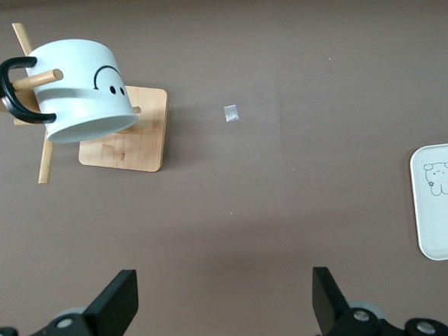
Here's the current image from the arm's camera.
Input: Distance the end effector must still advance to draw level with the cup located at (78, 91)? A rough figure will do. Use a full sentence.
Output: Projected onto the approach axis, the distance from the fingertips to the cup located at (78, 91) comes to 14 cm.
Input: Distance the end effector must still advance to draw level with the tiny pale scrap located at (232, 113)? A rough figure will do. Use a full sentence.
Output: Projected onto the approach axis, the distance from the fingertips to the tiny pale scrap located at (232, 113) comes to 42 cm.
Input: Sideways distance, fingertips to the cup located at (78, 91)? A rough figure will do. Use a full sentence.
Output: To line the gripper up with the cup located at (78, 91), it needs to move 16 cm left.
